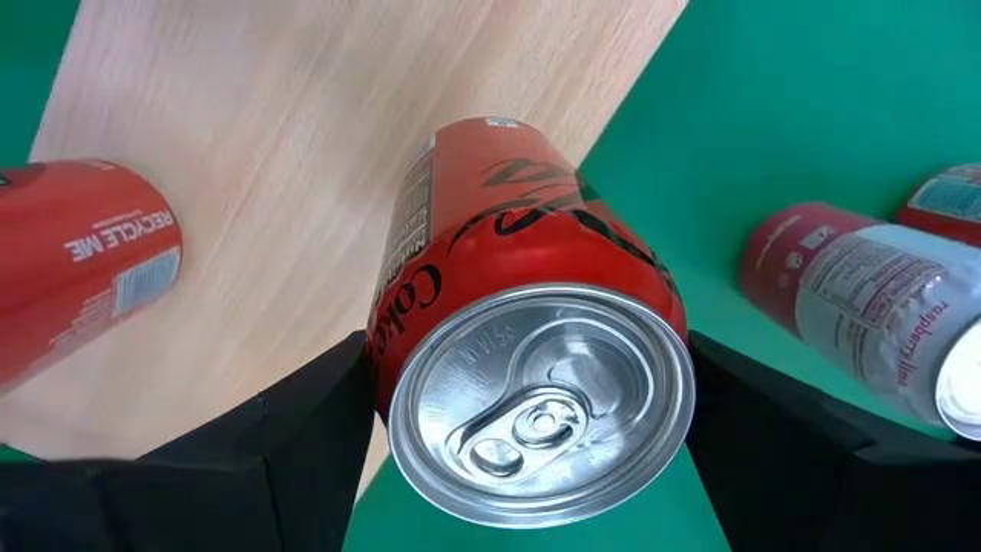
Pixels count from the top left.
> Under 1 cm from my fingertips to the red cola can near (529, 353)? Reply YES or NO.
NO
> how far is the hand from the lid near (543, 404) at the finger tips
Estimated at 0.7 in.
